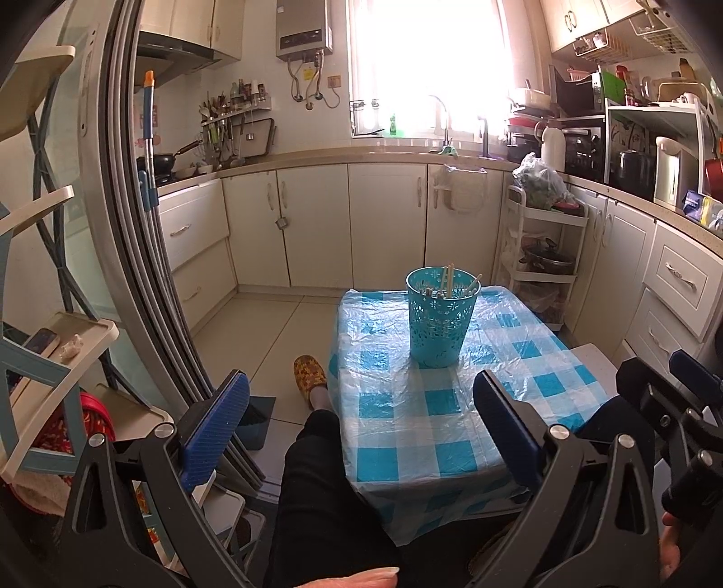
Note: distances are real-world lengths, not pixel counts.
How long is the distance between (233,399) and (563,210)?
124.6 cm

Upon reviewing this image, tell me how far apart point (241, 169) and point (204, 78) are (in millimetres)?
1033

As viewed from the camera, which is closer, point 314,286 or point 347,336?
point 347,336

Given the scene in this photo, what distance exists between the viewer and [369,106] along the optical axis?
5.002 feet

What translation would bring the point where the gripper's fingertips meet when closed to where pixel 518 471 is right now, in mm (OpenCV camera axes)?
(51, 22, -66)

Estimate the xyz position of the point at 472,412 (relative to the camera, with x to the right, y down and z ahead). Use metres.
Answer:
(0.184, 0.192, 0.397)

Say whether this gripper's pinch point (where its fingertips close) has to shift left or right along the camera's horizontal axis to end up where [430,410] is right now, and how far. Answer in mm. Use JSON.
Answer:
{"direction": "right", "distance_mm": 116}

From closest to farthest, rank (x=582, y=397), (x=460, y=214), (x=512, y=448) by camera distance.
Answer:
(x=512, y=448)
(x=582, y=397)
(x=460, y=214)

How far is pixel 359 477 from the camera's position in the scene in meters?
0.310

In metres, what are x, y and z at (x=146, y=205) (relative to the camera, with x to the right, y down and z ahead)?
(-0.415, -0.172, 0.403)

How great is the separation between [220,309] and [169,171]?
0.864 m

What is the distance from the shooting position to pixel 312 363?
97.4cm

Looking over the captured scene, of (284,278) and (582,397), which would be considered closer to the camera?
(582,397)

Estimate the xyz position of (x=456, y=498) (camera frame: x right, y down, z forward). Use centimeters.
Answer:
(15.4, 32.4, 33.2)

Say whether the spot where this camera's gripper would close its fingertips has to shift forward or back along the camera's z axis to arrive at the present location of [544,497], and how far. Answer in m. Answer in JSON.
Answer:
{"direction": "back", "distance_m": 0.090}

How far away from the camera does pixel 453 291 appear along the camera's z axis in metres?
0.522

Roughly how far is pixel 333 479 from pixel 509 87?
7.185ft

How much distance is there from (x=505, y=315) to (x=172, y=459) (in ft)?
2.335

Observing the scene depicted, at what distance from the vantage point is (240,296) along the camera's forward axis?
1634mm

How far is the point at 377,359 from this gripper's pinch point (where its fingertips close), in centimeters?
40.9

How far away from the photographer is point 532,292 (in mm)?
1150

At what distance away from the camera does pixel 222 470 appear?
538mm

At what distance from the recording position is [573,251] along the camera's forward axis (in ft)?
3.322

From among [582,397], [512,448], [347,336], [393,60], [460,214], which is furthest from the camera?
[393,60]

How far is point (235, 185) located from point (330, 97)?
0.854m

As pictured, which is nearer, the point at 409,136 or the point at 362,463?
the point at 362,463

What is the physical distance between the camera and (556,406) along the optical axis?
1.196 feet
